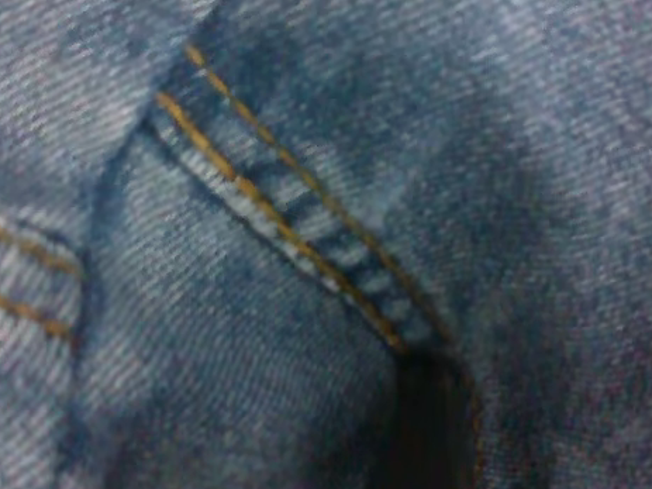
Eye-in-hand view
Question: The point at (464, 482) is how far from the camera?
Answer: 9.2cm

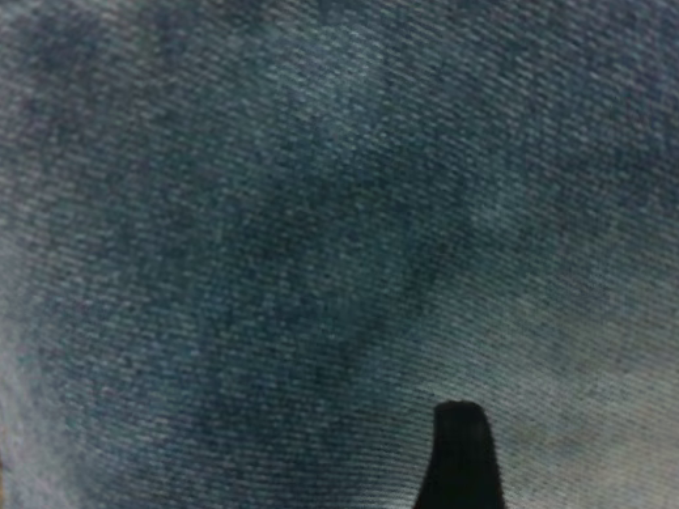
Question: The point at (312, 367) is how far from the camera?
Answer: 12.9cm

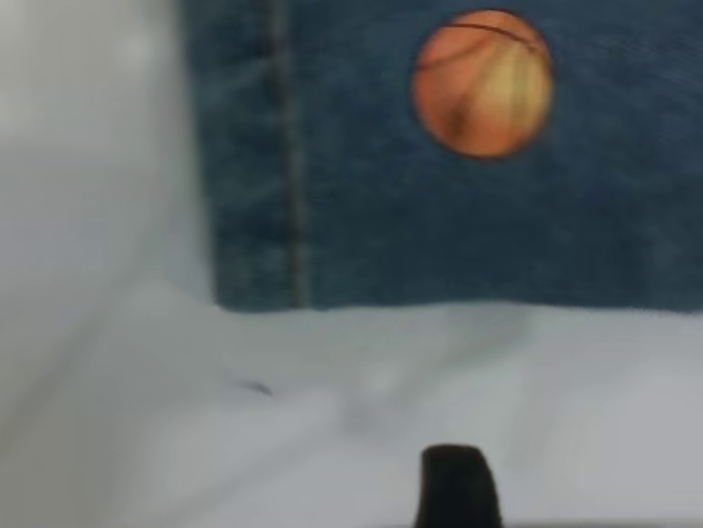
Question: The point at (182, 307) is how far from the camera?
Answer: 21.7cm

